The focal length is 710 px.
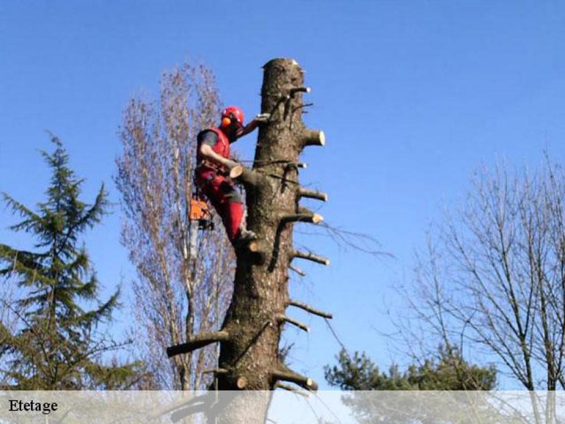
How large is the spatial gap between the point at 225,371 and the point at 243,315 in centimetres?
31

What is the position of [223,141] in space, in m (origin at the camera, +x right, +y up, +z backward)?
(-0.39, 0.46, -4.64)

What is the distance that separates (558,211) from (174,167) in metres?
6.68

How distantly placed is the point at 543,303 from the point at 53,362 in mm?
6473

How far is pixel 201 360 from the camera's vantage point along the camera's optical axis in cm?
1202

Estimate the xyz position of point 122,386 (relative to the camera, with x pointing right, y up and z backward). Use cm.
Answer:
(-203, -222, -902)

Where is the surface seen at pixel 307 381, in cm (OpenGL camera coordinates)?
(14, -92, -385)

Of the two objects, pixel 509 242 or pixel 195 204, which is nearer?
pixel 195 204

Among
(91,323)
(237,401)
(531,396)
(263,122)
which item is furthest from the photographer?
(91,323)

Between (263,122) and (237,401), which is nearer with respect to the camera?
(237,401)

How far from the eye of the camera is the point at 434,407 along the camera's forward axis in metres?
10.4

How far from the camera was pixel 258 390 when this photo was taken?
371cm

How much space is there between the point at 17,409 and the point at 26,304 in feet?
19.3

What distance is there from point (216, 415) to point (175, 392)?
24.9 ft

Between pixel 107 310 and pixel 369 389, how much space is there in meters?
5.67

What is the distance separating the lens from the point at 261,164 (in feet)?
13.9

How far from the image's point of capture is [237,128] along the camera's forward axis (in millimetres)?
4688

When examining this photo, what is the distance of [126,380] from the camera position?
1022cm

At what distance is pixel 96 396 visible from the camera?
608 cm

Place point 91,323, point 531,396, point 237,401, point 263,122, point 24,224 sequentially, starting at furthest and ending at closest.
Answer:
point 24,224 → point 91,323 → point 531,396 → point 263,122 → point 237,401

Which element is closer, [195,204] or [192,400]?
[192,400]

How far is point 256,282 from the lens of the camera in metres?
3.89

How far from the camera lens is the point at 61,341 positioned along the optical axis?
652 cm
